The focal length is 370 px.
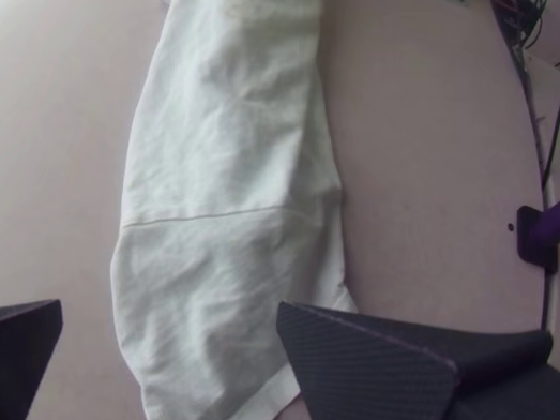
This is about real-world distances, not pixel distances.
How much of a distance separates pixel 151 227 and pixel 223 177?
0.176 ft

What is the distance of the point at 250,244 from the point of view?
0.679 feet

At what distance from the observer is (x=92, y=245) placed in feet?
0.78

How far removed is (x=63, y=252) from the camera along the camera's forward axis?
235 mm

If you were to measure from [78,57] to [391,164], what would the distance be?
0.31m

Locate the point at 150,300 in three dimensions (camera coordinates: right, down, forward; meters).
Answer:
(-0.076, 0.055, 0.208)

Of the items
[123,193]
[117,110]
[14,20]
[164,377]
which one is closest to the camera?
[164,377]

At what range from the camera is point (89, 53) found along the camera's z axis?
1.031 ft

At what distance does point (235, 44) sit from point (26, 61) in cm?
24.6

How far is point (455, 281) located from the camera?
24.7 cm

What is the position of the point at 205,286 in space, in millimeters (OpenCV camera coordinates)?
(-42, 44, 205)

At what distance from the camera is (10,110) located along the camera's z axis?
0.28m

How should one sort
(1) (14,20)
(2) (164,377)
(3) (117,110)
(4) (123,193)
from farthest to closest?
1. (1) (14,20)
2. (3) (117,110)
3. (4) (123,193)
4. (2) (164,377)

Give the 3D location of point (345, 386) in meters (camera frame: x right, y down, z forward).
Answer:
(0.017, 0.040, 0.079)

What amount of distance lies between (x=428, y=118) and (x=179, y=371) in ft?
0.90

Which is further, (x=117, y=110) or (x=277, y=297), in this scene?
(x=117, y=110)

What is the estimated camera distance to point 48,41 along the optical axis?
1.063 ft

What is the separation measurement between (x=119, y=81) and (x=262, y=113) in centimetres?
14.8

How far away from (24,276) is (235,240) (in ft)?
0.55

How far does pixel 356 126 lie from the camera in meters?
0.29

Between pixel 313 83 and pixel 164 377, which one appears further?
pixel 313 83

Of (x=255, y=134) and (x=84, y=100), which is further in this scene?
(x=84, y=100)

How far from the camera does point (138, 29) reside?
1.076 ft
